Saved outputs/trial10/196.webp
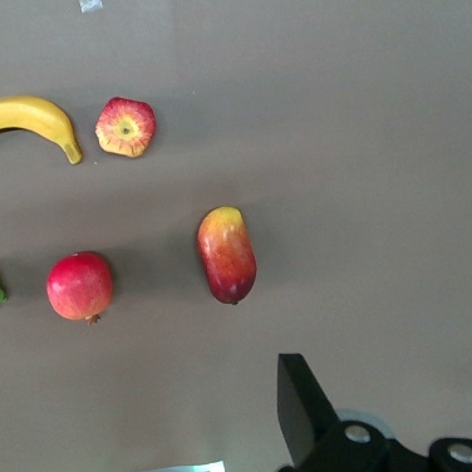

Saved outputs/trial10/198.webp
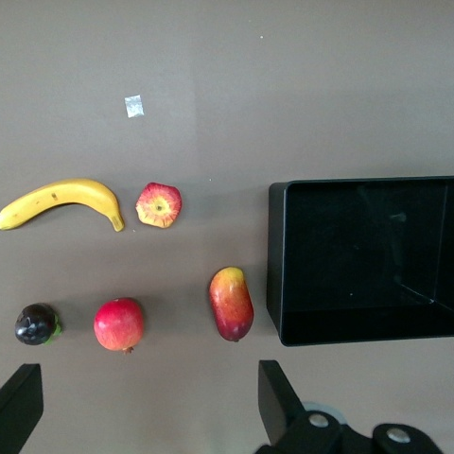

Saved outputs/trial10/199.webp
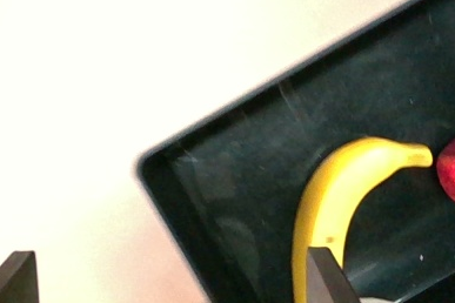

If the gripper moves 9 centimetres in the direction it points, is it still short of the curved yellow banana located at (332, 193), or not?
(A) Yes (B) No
(A) Yes
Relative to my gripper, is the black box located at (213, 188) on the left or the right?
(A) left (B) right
(B) right
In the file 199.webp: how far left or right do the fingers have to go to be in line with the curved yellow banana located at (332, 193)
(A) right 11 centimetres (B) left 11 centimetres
(A) right 11 centimetres
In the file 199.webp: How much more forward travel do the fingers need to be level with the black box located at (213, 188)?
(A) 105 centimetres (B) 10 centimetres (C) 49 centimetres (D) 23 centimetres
(D) 23 centimetres
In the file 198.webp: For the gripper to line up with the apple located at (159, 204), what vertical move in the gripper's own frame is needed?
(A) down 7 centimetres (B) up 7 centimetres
(B) up 7 centimetres
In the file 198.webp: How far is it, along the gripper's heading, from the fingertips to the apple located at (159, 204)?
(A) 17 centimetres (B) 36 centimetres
(B) 36 centimetres
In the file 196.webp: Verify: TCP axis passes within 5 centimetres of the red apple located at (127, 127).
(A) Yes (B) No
(B) No
